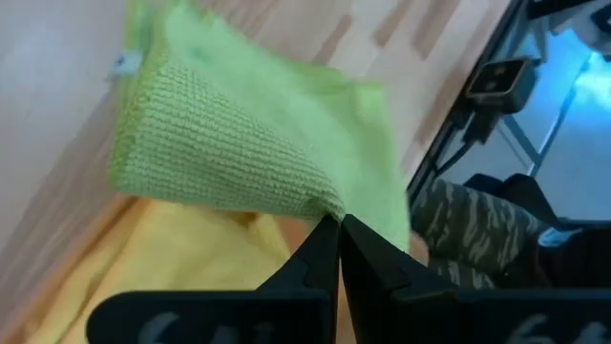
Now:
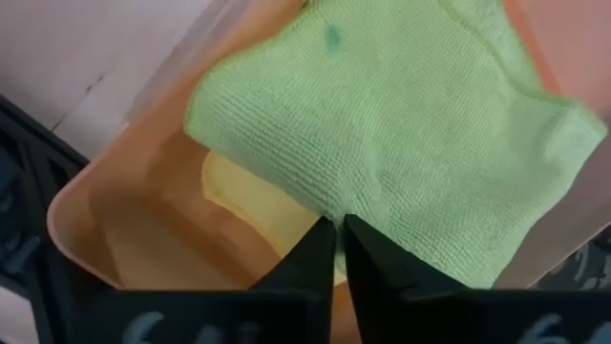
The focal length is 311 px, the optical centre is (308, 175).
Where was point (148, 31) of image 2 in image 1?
out of view
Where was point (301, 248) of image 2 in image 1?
on the gripper
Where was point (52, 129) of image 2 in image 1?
out of view
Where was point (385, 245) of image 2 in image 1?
on the gripper
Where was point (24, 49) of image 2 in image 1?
out of view
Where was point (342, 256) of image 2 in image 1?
on the gripper
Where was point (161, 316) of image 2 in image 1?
on the gripper
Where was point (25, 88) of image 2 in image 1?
out of view
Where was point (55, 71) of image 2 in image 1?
out of view
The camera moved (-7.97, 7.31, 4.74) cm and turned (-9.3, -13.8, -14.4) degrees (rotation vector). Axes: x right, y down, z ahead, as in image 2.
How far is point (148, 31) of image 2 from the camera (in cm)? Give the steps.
Match in image 1: out of view, so can't triangulate
Estimated depth ≈ 15.4 cm
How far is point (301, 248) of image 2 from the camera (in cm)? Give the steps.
Match in image 1: it moves with the camera, so can't triangulate
Estimated depth ≈ 7.8 cm
